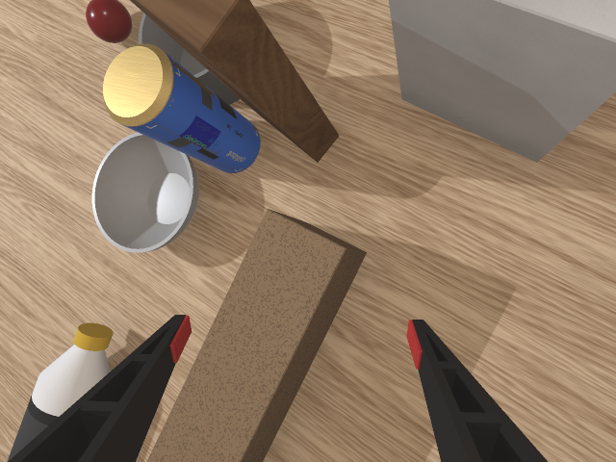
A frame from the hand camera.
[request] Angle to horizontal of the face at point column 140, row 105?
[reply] 0°.
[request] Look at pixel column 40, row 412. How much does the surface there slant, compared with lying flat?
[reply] 6°.
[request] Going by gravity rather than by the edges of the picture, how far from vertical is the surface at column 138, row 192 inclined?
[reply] 47°.
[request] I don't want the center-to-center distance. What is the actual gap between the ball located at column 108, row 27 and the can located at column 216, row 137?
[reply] 15.2 cm.
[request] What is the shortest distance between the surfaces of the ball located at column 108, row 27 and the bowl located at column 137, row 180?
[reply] 12.6 cm.
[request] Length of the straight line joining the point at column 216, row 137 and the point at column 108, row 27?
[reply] 21.2 cm.
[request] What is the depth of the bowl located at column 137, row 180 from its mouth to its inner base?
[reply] 3.9 cm.
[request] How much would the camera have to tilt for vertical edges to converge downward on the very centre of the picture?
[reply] 18°.
